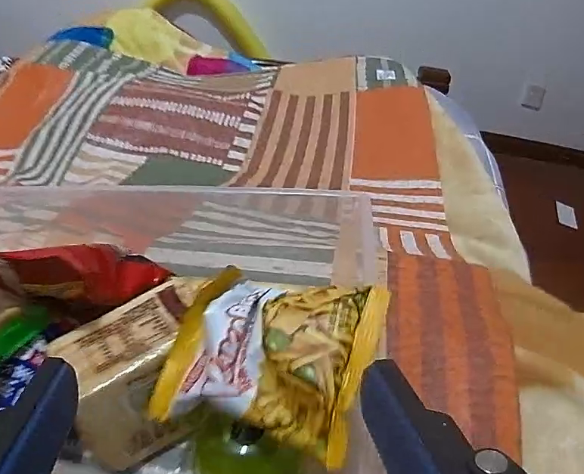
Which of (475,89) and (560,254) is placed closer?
(560,254)

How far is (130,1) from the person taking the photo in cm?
137.0

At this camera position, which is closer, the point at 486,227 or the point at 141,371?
the point at 141,371

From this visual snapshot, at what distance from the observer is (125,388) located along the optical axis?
16.2cm

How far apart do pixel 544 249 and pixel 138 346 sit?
136.7cm

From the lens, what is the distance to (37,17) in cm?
137.4

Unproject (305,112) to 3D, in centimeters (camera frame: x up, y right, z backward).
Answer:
(16.3, 2.0, -60.2)

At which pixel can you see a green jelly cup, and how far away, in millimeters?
(249,465), 160 millimeters

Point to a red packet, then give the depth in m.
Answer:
(56, 272), 0.168 m

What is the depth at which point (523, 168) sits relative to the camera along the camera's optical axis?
1.606 m

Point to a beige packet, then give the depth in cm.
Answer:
(124, 348), 17.0 cm

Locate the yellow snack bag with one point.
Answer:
(283, 355)

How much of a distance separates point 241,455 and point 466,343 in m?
0.129

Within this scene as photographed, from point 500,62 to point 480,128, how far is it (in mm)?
272

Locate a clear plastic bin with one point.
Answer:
[154, 204]

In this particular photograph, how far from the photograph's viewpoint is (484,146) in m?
0.595

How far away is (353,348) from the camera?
15.2 centimetres

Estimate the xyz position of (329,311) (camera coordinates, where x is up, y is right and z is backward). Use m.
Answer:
(-0.026, 0.013, -0.162)

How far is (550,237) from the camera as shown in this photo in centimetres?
131.1

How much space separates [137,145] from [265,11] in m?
1.086

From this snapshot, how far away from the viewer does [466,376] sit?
0.690ft
